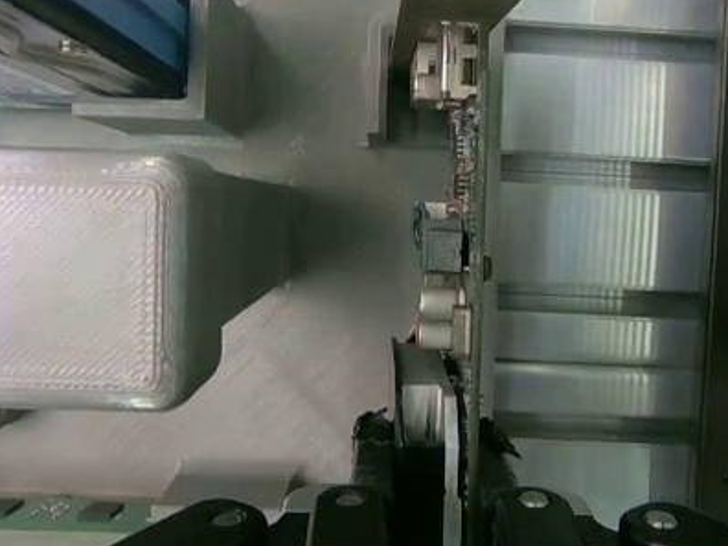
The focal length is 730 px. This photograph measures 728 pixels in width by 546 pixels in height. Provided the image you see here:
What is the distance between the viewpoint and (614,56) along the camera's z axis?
0.709 feet

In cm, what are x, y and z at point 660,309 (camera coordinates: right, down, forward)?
(9.2, 1.1, 22.2)

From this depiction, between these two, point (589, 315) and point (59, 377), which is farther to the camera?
point (589, 315)

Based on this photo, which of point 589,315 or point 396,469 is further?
point 589,315

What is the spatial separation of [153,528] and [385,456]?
0.143 ft

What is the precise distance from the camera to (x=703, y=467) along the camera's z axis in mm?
212

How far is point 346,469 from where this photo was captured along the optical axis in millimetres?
225

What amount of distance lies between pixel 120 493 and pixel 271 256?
95 millimetres

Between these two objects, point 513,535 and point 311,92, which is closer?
point 513,535

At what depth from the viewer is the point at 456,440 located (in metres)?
0.130

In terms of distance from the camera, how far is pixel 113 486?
8.95 inches

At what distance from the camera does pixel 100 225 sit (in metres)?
0.077

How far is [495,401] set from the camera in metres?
0.228

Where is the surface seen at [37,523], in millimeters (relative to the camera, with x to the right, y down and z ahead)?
(-89, 68, 206)

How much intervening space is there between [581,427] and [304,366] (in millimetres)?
89

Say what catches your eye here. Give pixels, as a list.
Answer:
- gpu (466, 195)

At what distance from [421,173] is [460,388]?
0.091 meters

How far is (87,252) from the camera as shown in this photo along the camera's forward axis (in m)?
0.078
